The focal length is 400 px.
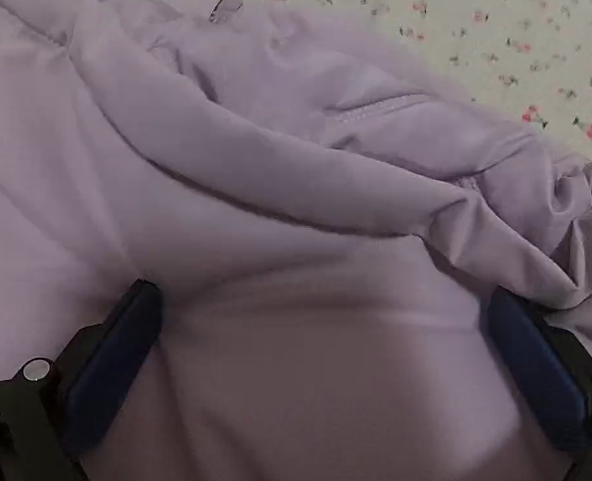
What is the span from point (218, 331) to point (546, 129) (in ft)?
0.64

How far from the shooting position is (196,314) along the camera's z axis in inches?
4.47

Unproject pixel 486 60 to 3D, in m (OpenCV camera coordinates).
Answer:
(0.119, -0.110, 0.211)

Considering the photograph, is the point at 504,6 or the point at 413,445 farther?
the point at 504,6

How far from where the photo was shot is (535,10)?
0.23 meters

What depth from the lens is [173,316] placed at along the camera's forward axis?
0.377 feet

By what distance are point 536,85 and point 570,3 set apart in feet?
0.48

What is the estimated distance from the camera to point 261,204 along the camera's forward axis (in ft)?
0.36

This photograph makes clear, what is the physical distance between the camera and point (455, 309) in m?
0.10

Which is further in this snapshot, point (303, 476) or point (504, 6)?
point (504, 6)

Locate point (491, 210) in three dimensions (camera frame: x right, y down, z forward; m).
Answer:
(0.051, -0.007, 0.096)

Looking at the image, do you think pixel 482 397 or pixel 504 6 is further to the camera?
pixel 504 6

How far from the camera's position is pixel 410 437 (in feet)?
0.28

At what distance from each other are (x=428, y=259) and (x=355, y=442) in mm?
52

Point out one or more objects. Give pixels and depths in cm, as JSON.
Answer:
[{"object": "floral sheet", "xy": [455, 20], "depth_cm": 23.0}]

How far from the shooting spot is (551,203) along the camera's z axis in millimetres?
94

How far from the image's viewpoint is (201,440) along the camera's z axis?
94 mm

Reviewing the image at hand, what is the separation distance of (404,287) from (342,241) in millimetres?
21
